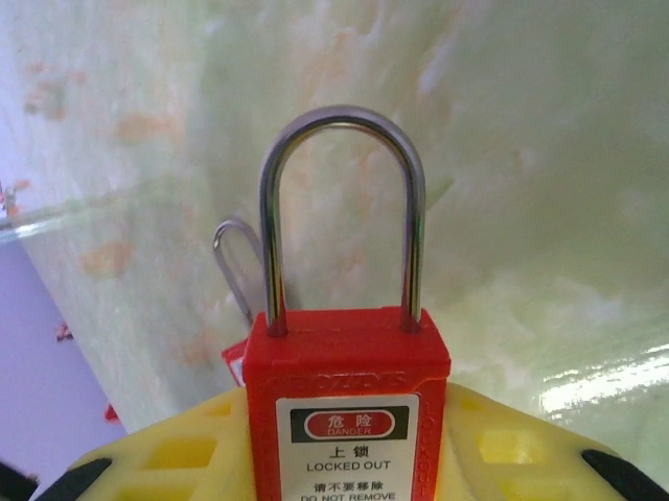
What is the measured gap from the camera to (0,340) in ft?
2.265

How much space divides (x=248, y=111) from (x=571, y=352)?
5.93 inches

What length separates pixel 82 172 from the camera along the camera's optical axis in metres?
0.351

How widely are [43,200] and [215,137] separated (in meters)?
0.412

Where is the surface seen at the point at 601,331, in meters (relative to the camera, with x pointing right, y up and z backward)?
(0.071, -0.022, -0.108)

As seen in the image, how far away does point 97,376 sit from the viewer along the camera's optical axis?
630mm

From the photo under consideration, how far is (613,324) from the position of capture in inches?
4.17

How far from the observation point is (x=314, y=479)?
3.13 inches

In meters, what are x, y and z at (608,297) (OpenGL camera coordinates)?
(0.070, -0.012, -0.104)

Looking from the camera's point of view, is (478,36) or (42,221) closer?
(478,36)

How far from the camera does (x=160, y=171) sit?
0.250 metres

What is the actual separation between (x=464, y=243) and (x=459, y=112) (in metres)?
0.039

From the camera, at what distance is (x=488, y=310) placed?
5.10 inches

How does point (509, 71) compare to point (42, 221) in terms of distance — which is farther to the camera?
point (42, 221)

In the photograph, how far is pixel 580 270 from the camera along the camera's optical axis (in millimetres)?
107

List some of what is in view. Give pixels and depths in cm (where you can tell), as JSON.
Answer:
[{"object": "red padlock", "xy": [350, 360], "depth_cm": 7.2}, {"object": "steel shackle", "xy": [344, 125]}]

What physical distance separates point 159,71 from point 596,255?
216 mm
